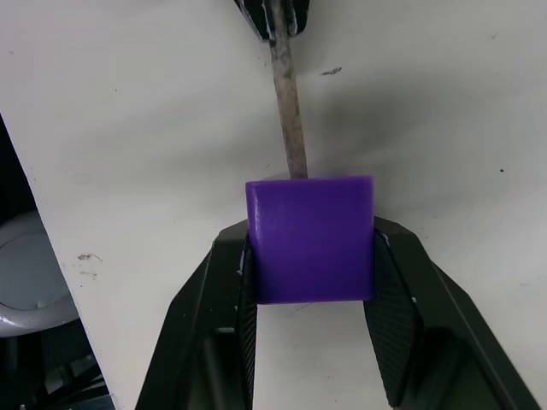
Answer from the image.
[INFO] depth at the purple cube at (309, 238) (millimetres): 75
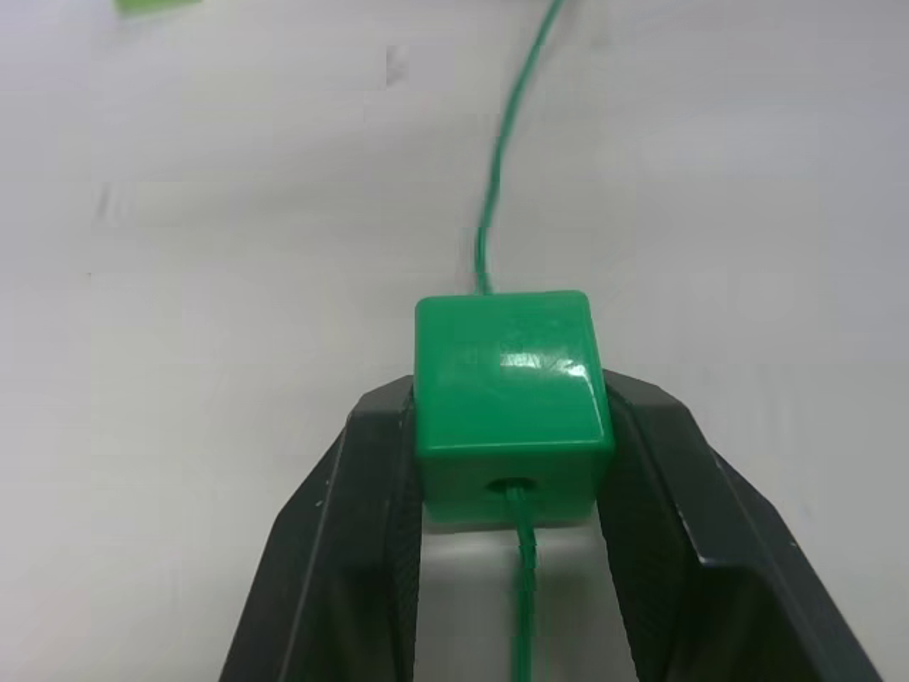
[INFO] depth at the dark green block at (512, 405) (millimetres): 79
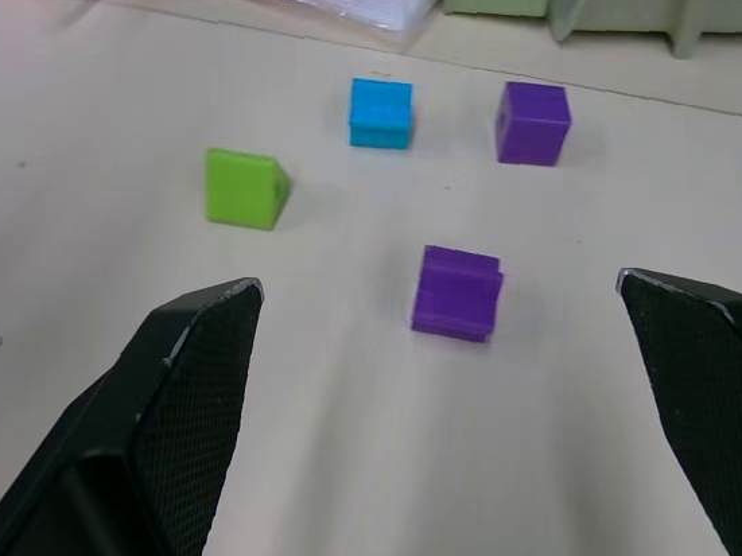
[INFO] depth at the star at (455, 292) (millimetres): 187
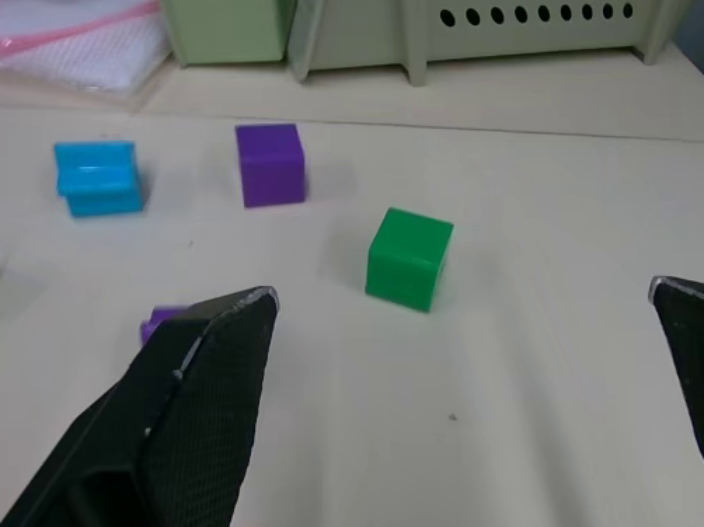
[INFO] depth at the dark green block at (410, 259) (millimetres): 209
